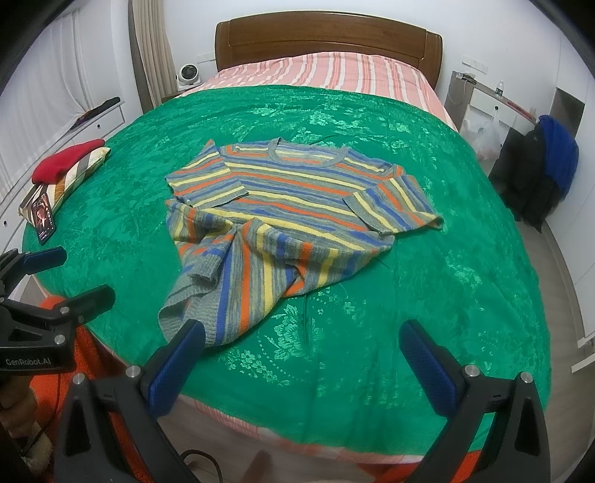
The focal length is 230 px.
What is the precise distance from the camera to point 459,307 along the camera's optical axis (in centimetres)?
25.0

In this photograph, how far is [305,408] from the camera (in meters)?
0.190

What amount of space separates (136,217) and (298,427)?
425mm

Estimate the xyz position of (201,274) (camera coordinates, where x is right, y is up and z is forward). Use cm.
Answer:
(-10.8, -2.4, 23.3)

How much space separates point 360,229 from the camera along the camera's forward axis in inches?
12.95

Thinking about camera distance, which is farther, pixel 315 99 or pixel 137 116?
pixel 137 116

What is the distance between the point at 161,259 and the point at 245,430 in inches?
10.05

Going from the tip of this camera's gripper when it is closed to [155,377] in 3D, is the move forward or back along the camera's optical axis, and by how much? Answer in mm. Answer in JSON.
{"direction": "back", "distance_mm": 66}

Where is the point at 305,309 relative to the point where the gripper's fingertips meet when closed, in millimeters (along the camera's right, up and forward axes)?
(4, -28, 127)

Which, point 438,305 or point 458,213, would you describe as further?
point 458,213

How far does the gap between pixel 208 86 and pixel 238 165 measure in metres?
1.230

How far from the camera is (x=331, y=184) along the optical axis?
15.61 inches

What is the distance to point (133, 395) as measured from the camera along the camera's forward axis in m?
0.052

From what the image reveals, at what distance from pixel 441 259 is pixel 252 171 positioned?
0.368 m

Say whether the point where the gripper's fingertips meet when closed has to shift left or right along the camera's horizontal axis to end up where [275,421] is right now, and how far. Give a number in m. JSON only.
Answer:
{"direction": "left", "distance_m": 0.027}

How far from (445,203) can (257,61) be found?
1878 mm

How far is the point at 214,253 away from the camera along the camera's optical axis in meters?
0.248

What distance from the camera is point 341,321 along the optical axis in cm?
24.7

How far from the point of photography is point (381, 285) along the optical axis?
0.900ft

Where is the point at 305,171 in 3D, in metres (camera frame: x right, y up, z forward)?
(0.010, 0.155, 0.420)

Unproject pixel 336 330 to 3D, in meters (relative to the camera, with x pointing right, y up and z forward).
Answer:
(0.040, -0.086, 0.241)

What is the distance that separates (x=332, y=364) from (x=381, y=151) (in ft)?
1.592

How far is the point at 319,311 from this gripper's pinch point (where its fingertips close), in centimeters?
13.0

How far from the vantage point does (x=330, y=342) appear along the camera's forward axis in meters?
0.232

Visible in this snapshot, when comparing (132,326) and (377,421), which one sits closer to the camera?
(377,421)

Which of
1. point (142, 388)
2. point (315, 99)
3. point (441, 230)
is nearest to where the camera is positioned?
point (142, 388)

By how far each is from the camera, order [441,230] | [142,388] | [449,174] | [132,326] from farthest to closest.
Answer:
[449,174] → [441,230] → [132,326] → [142,388]
